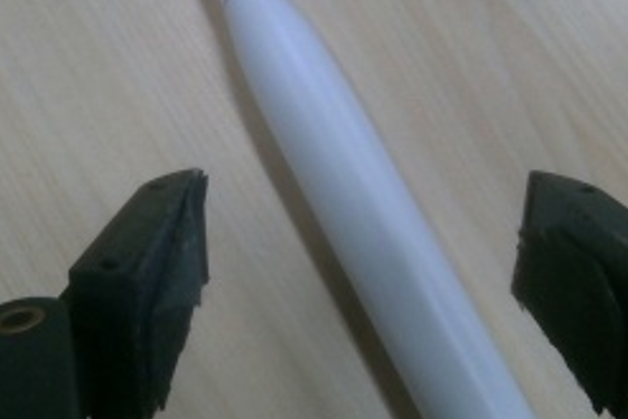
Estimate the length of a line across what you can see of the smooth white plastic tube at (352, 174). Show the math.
Physical size ≈ 2.4 cm
Endpoints: (308, 199), (388, 155)
Apparent size = √((388 - 308)² + (199 - 155)²) = 91 px
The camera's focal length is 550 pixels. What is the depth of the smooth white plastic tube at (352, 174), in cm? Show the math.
Distance = focal length × physical size / apparent size = 550 × 2.4 / 91 = 14.5 cm
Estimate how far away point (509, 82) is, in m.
0.185
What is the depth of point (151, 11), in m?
0.164
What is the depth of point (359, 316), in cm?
16.0
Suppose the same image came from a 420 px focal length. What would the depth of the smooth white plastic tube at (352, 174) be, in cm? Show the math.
Distance = focal length × physical size / apparent size = 420 × 2.4 / 91 = 11.1 cm
